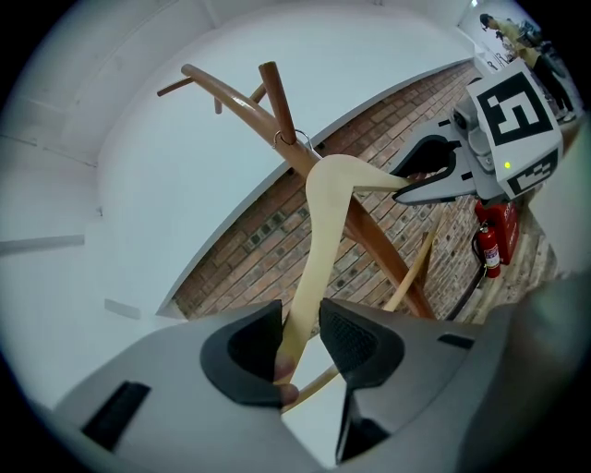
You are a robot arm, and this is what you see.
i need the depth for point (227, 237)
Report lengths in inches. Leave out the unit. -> 24.5
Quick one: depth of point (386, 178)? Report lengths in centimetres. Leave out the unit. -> 14.9
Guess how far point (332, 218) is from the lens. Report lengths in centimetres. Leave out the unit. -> 12.1
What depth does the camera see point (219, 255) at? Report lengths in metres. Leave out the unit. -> 0.632
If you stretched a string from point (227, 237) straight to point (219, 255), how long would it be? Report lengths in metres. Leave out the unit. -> 0.103
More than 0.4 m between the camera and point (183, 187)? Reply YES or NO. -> YES
